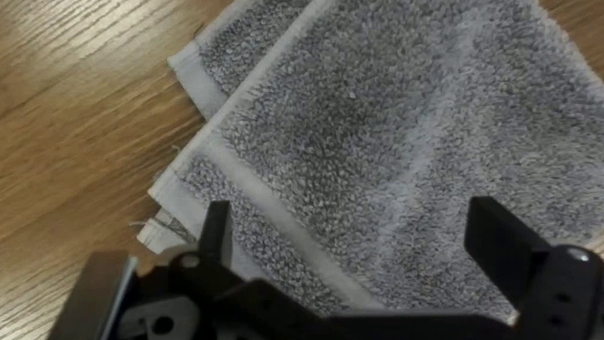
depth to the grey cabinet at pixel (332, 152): can't see any grey cabinet
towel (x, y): (371, 101)
